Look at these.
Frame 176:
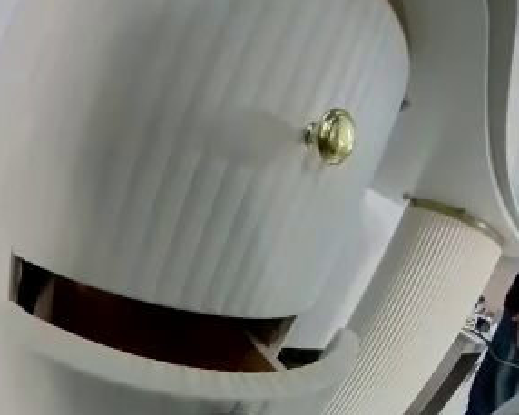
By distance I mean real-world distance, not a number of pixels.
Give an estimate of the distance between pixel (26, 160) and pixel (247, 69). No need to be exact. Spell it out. eleven centimetres
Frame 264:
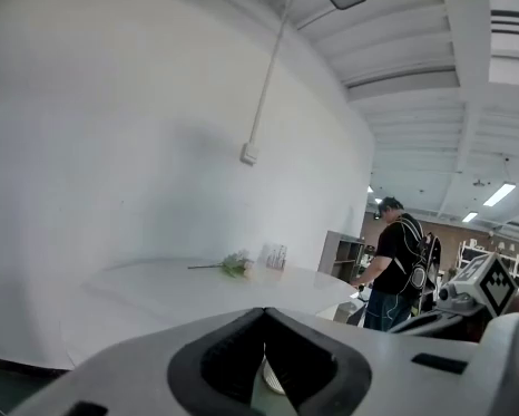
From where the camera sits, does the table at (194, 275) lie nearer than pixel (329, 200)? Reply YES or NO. YES
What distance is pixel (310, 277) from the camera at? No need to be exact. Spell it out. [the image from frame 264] ninety-two centimetres
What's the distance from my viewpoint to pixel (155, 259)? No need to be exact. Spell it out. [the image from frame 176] twelve centimetres
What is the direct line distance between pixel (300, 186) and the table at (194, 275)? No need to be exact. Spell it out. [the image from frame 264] ninety-three centimetres
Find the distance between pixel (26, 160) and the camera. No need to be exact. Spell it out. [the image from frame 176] eleven centimetres
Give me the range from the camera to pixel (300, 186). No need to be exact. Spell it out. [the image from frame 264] one hundred twenty-three centimetres
